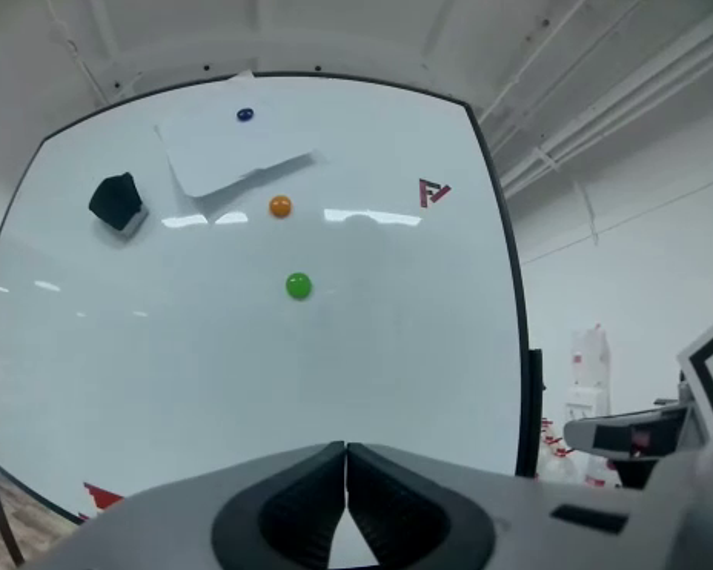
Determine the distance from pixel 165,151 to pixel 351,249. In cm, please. It's about 38.6 centimeters.
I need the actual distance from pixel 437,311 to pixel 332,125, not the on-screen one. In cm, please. About 36.5 centimeters.
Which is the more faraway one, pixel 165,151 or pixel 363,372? Pixel 165,151 is deeper.
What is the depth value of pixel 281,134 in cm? Its depth is about 35.8 centimeters.
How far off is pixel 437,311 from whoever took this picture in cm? 31.0 centimeters or so.
